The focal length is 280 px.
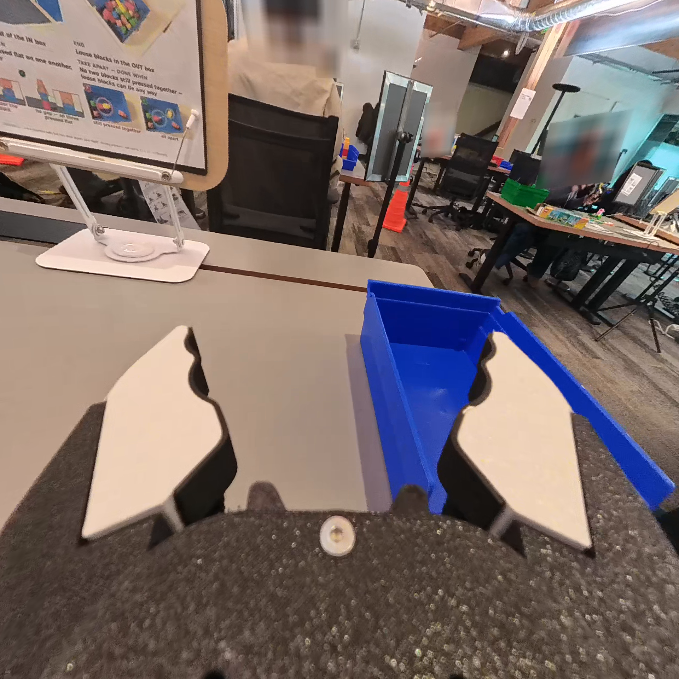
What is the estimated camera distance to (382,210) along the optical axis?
1172mm

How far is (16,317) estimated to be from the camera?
35.4 cm

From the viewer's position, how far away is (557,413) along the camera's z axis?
79 mm

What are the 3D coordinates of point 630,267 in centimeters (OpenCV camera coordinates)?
(245.0, -60.9, 239.7)

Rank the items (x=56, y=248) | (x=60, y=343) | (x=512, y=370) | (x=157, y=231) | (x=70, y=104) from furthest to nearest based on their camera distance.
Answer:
(x=157, y=231), (x=56, y=248), (x=70, y=104), (x=60, y=343), (x=512, y=370)

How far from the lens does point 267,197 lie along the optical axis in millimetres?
1195

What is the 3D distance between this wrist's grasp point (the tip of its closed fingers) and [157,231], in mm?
637

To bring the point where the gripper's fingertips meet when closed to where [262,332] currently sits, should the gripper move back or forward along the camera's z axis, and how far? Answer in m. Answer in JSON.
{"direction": "forward", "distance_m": 0.281}

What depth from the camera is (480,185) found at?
3650 mm

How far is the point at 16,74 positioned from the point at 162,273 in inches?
10.43

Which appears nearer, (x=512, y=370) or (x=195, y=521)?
(x=195, y=521)

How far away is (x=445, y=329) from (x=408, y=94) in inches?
37.79

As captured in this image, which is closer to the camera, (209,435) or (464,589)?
(464,589)

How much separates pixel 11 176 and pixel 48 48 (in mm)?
3470

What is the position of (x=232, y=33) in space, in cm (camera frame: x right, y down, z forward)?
(-77.8, -223.0, 207.8)

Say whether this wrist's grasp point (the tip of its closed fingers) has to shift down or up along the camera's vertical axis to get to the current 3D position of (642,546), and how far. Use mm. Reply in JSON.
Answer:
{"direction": "down", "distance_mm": 47}

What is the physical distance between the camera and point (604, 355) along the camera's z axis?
2097 millimetres

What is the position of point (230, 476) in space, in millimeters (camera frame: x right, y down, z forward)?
(-29, 36, 75)

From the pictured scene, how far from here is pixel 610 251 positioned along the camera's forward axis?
6.559 feet

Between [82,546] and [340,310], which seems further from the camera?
[340,310]

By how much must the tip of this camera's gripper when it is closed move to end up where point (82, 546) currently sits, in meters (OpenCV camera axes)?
(-0.046, 0.046, -0.093)

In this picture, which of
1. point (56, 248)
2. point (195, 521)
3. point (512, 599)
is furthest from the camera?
point (56, 248)

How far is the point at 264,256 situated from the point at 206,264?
4.82 inches

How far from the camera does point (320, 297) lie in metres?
0.53

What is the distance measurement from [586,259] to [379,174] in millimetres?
2737

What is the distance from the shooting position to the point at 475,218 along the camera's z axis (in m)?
4.22

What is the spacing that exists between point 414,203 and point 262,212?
3.76 m
